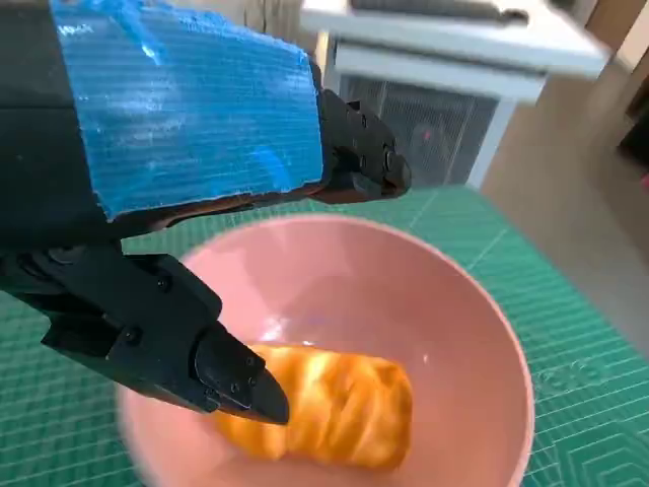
How far into the scene is the spot at pixel (x=446, y=351), counting from the camera? Roughly is fine.
25 centimeters.
The spot at pixel (x=446, y=351) from the spot at pixel (x=241, y=221), distance? Roughly is fine.
25 centimeters.
Could you tell me how far apart the spot at pixel (x=392, y=370) and the spot at pixel (x=522, y=274) really are? Roughly is fine.
25 centimeters.
Nearer to camera: the spot at pixel (x=392, y=370), or the spot at pixel (x=38, y=366)?
The spot at pixel (x=392, y=370).
